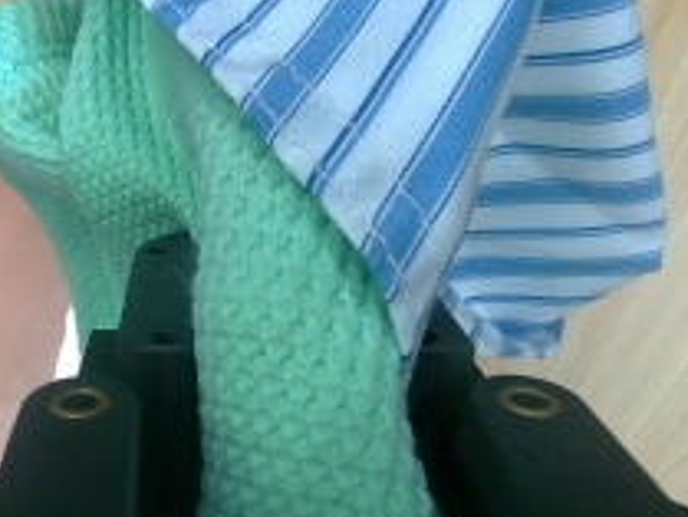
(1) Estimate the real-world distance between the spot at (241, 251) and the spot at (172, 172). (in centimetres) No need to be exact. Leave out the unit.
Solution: 3
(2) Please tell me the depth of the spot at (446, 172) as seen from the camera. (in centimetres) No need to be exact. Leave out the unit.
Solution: 8
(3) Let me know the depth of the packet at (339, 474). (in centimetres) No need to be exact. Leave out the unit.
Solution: Not visible.
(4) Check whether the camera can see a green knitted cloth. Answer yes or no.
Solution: Yes.
